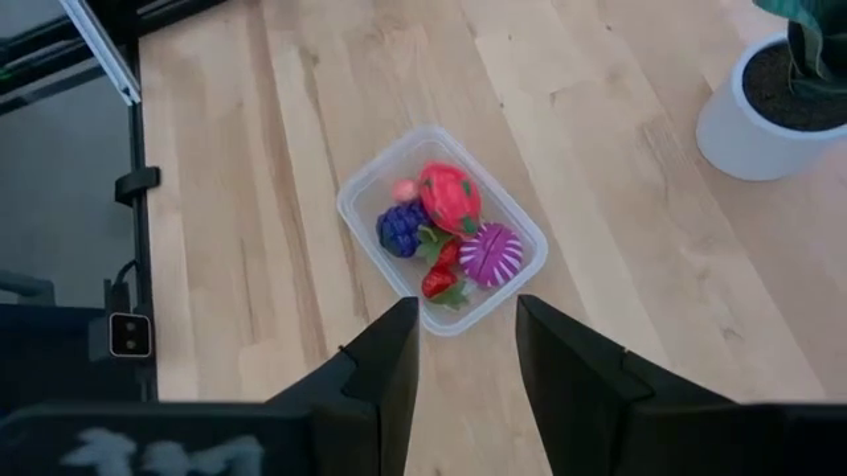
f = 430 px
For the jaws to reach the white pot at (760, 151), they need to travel 9.9 in to the right, 0.2 in up and 9.4 in forward.
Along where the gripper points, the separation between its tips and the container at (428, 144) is 12.2 in.
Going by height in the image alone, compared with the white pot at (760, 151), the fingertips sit lower.
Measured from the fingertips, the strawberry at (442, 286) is 10.3 in away.
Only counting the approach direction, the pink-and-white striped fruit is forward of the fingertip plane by 9.2 in.
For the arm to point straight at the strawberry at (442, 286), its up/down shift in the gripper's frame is 4.4 in down.
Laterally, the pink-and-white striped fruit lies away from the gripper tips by 1.8 in to the right.
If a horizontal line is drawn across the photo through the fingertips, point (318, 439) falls below it.
